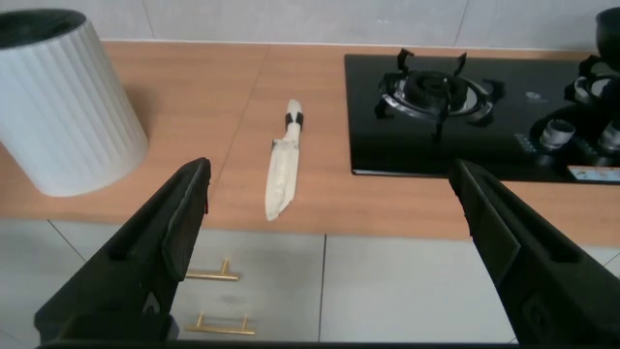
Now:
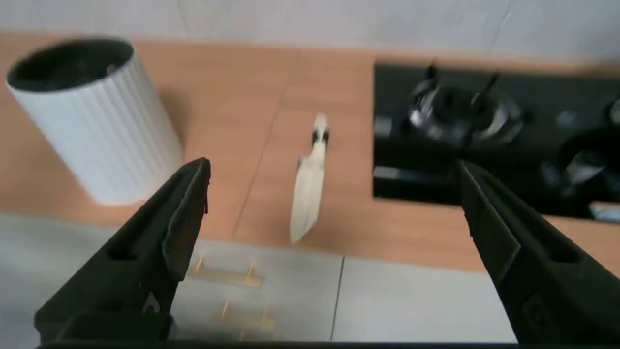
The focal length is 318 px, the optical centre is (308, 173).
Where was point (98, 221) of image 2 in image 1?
[44, 214]
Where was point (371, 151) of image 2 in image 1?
[347, 130]
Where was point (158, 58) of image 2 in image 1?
[121, 58]
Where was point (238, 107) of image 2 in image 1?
[207, 98]
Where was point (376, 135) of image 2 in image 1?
[351, 117]
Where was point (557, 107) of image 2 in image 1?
[524, 87]
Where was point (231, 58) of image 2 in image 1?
[199, 56]
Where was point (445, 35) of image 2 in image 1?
[411, 28]
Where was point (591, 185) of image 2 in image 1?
[565, 150]
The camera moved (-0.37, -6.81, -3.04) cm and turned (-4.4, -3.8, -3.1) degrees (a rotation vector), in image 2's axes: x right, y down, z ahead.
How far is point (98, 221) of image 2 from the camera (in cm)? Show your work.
Match in image 1: (44, 214)
Lens distortion: small
Without the rotation = (44, 214) rotated by (4.4, 3.8, 3.1) degrees = (78, 175)
Disparity in y = 175 - 221 = -46 px
Pixels from centre = 175 - 173 = 2 px
Depth = (focal length · move down - pixels from centre · move ahead) / disparity = (318 · (-6.81) - 2 · (-3.04)) / (-46) = (-2165.58 - (-6.08)) / (-46) = -2159.5 / (-46) = 46.9 cm
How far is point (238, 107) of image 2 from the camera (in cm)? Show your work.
Match in image 1: (207, 98)
Lens distortion: small
Without the rotation = (207, 98) rotated by (4.4, 3.8, 3.1) degrees = (233, 68)
Disparity in y = 68 - 107 = -39 px
Pixels from centre = 68 - 173 = -105 px
Depth = (focal length · move down - pixels from centre · move ahead) / disparity = (318 · (-6.81) - (-105) · (-3.04)) / (-39) = (-2165.58 - 319.2) / (-39) = -2484.78 / (-39) = 63.7 cm
